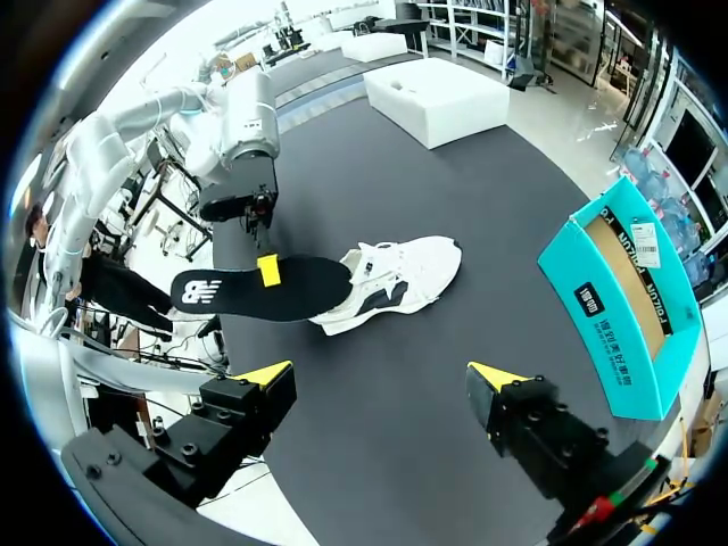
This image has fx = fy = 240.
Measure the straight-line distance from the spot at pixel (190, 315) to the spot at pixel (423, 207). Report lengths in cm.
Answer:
It comes to 198.1 cm.
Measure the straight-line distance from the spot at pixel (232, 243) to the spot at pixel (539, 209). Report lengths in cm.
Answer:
It comes to 79.4 cm.
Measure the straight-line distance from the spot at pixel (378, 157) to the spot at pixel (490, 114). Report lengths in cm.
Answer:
It comes to 36.0 cm.
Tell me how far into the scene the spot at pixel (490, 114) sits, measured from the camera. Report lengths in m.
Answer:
Roughly 0.509 m from the viewpoint.
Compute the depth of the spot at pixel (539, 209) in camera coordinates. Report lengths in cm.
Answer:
About 44.3 cm from the camera.
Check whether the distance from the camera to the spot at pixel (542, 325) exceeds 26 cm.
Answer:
Yes.
